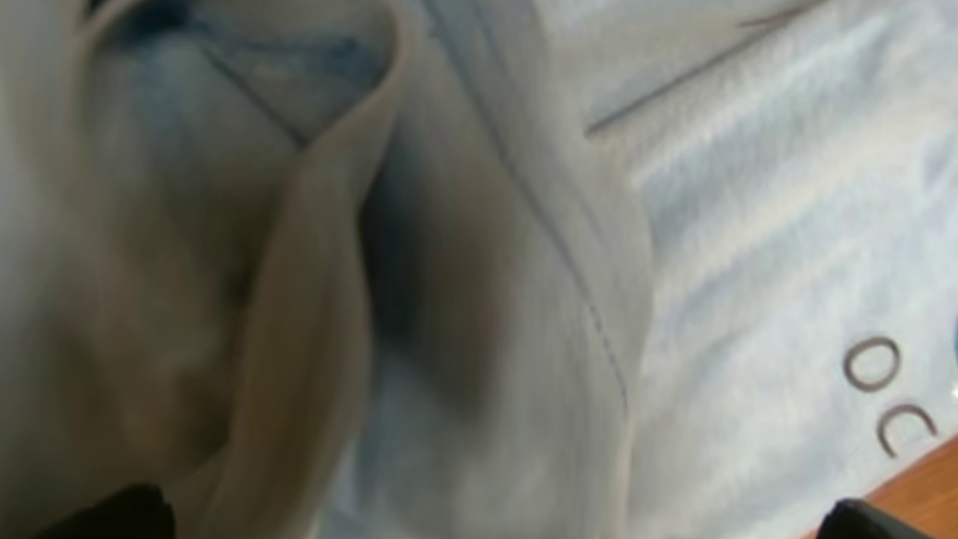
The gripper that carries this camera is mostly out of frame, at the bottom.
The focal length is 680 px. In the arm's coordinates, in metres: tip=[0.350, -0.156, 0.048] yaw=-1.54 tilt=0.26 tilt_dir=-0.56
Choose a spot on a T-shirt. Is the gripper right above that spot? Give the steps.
T-shirt: at (458, 324)
Spot straight below the gripper: (475, 453)
Error right in the image ~ -0.002 m
Error up in the image ~ 0.021 m
Image right, in the arm's axes = (cos(yaw), sin(yaw)) = (cos(-1.54), sin(-1.54)) = (0.031, -1.000)
Image up, in the arm's axes = (-sin(yaw), cos(yaw)) = (1.000, 0.031)
Move = error right * image right + error up * image up = -0.002 * (0.031, -1.000) + 0.021 * (1.000, 0.031) = (0.021, 0.003) m
Target = tip + move = (0.350, -0.156) + (0.021, 0.003) = (0.371, -0.153) m
Length of the move = sqrt(0.021**2 + 0.003**2) = 0.021 m
Lined up (within 0.02 m)? 0.021 >= 0.02, so no
